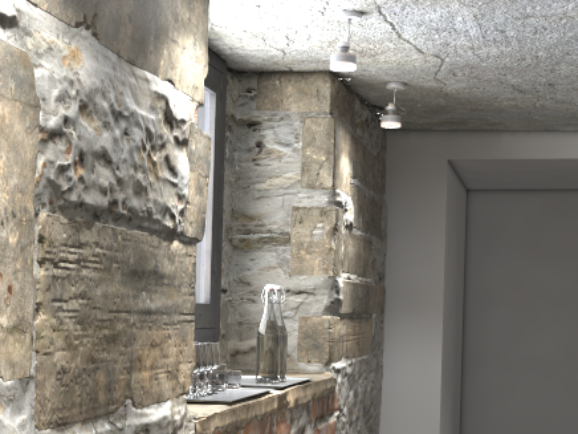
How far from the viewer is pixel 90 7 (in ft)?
6.53

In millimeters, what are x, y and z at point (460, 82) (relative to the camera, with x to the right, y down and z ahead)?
(634, -492, 4353)

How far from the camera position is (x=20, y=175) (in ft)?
5.67

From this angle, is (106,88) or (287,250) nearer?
(106,88)

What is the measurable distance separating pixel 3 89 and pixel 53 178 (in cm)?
19

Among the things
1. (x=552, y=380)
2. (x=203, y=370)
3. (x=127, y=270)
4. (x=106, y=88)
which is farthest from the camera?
(x=552, y=380)

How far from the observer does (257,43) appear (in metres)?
3.84

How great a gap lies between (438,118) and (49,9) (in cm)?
349

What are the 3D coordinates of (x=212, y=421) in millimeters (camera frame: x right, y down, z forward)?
(-170, 455, 2609)

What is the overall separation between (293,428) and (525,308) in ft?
11.4

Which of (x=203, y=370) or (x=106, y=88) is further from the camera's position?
(x=203, y=370)

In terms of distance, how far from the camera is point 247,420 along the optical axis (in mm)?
2908

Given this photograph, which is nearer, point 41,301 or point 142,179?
point 41,301

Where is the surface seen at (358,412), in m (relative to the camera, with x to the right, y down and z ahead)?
(0.28, 0.80, 4.77)

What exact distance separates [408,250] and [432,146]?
495 mm

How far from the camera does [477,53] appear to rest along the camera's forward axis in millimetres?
3856

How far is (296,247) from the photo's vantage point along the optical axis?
4.23 m

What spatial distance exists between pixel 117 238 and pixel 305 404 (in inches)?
66.1

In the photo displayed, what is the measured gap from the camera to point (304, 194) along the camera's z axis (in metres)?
4.23

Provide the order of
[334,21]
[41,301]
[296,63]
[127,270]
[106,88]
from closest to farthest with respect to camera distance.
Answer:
1. [41,301]
2. [106,88]
3. [127,270]
4. [334,21]
5. [296,63]

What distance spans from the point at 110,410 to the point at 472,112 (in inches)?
126

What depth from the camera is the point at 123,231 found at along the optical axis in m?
2.13

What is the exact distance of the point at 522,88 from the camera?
441 cm
